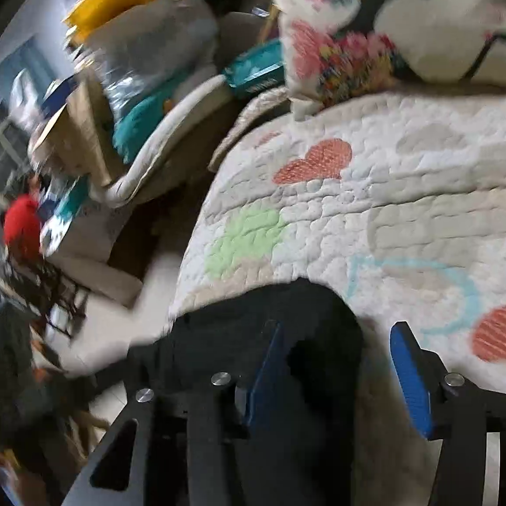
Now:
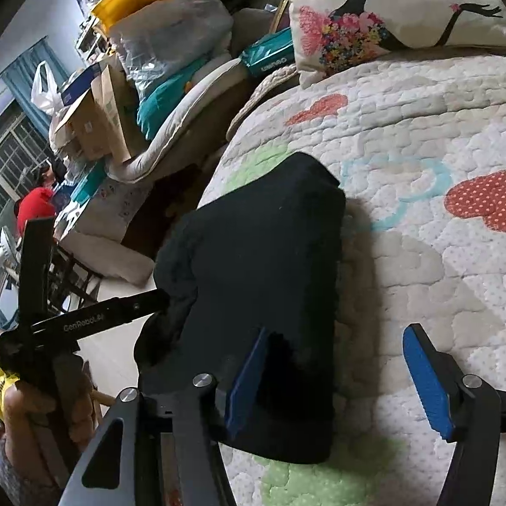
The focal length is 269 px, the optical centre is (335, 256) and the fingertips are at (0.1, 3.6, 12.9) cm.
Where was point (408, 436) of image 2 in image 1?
out of view
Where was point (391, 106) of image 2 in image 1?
[409, 175]
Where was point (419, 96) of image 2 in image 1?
[444, 164]
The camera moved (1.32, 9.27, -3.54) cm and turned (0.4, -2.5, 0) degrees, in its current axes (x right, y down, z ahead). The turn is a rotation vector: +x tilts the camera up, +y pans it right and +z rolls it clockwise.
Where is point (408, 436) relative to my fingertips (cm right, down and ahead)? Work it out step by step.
Same point in image 1: out of view, so can't triangulate
Estimated depth ~ 11.2 cm
Right of the camera ~ 3.7 cm
Down from the camera ~ 9.3 cm
Offset = (right, down, depth) - fingertips = (3.7, 9.3, 11.2) - (0.1, 3.6, 12.9) = (3.6, 5.7, -1.7) cm
Would closing now pinch that exact spot? no
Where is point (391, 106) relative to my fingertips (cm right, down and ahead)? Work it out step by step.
Same point in image 1: (409, 175)
Lens distortion: too large to triangulate
Estimated depth ~ 25.3 cm
Right of the camera ~ 6.0 cm
Down from the camera ~ -16.1 cm
Offset = (right, down, depth) - fingertips = (6.0, -16.1, 25.3) - (0.1, 3.6, 12.9) = (5.9, -19.7, 12.4) cm
Would closing now pinch that exact spot? no
